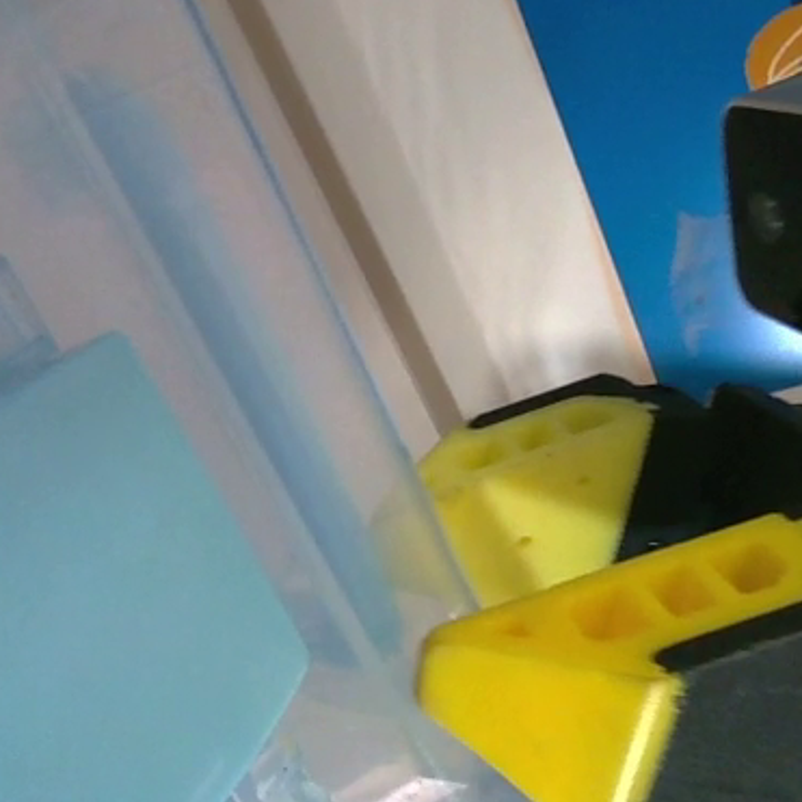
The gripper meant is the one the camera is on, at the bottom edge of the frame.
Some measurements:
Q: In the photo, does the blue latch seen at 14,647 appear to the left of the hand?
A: yes
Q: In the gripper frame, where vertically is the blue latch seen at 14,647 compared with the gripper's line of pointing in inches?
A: up by 1.0 in
